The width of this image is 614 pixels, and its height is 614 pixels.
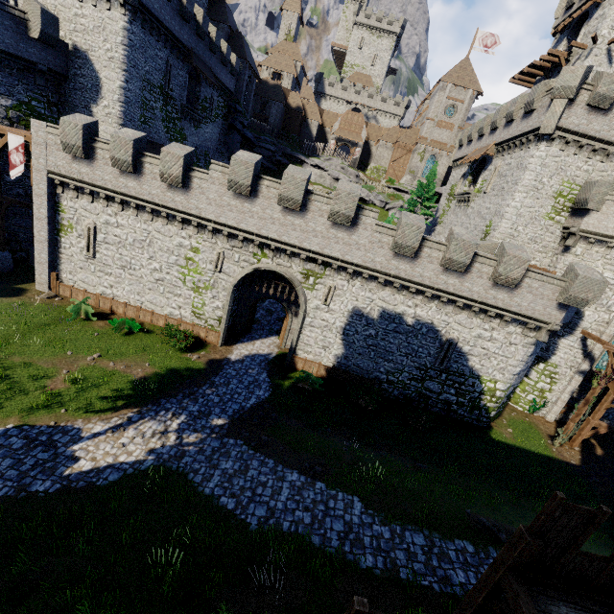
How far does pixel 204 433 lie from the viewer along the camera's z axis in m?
14.4

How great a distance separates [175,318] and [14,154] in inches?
557

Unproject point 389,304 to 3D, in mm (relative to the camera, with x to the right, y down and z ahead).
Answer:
(5219, -153, 19531)

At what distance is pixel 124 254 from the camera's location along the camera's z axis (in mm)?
20500

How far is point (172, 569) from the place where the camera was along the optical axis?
906 centimetres

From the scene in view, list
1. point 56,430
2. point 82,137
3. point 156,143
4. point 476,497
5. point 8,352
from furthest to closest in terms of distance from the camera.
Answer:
point 156,143, point 82,137, point 8,352, point 476,497, point 56,430

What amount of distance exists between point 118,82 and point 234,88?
2053 centimetres

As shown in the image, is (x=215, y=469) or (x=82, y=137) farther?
(x=82, y=137)

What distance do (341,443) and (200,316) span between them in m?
12.4

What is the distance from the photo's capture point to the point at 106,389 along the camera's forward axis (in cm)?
1523

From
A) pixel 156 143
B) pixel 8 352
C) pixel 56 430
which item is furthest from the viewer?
pixel 156 143

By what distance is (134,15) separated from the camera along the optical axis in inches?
856

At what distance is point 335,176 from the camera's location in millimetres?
51969

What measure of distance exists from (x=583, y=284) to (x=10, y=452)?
89.7ft

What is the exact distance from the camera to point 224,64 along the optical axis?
34.6 metres

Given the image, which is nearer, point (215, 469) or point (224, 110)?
point (215, 469)

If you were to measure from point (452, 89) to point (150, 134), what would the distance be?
4673 centimetres

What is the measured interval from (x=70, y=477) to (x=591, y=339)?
1208 inches

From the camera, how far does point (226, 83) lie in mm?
36938

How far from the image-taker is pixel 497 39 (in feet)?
158

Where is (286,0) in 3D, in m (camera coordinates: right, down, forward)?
(-3.83, -56.91, 57.00)

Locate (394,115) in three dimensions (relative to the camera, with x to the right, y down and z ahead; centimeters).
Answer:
(1950, -4251, 6819)

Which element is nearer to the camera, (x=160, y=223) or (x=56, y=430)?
(x=56, y=430)
